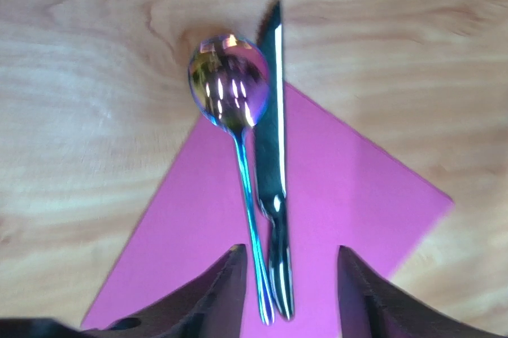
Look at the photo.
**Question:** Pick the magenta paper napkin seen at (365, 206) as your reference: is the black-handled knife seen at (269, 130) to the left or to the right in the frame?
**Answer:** left

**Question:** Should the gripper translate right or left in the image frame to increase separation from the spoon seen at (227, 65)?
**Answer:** right

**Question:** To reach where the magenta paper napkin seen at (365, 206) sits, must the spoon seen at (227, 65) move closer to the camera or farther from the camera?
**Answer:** farther

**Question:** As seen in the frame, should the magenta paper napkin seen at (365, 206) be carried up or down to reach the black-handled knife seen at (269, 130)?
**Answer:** up

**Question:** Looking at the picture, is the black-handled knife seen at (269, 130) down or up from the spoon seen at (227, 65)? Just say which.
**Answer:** down

